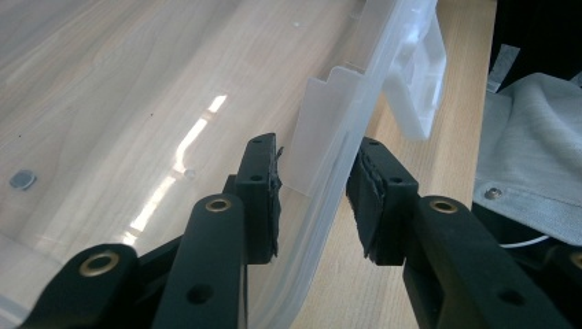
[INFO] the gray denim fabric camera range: 20.4 cm
